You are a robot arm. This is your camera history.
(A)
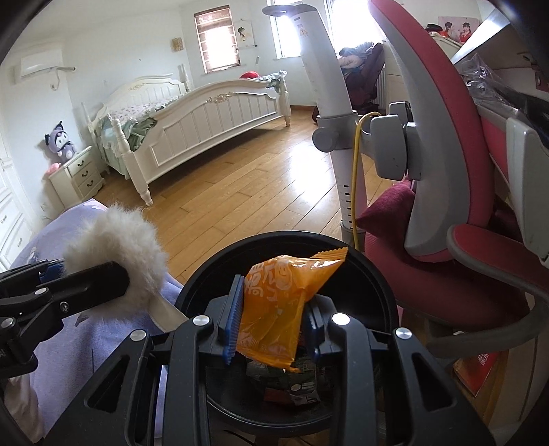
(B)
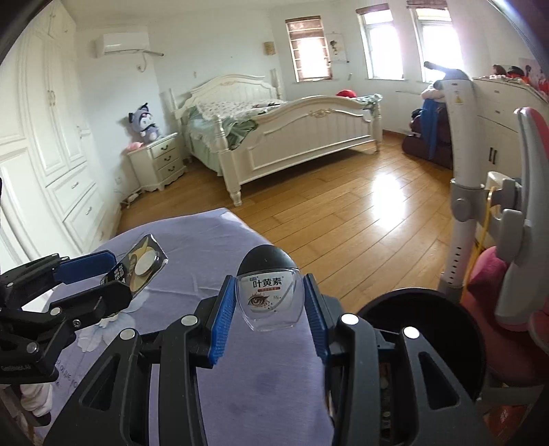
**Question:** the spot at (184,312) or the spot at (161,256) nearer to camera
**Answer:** The spot at (161,256) is closer to the camera.

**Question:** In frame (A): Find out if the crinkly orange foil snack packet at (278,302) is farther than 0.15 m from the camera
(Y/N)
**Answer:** N

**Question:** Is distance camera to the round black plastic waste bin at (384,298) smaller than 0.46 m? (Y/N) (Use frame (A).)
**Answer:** Y

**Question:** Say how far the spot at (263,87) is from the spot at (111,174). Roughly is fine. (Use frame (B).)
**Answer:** The distance is about 2.76 m.

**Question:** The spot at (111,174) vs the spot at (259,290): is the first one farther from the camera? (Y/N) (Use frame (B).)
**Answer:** Y

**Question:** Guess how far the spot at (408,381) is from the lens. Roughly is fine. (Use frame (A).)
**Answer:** That's 0.04 m.

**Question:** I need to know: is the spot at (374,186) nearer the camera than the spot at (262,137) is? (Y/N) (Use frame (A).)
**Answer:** Y

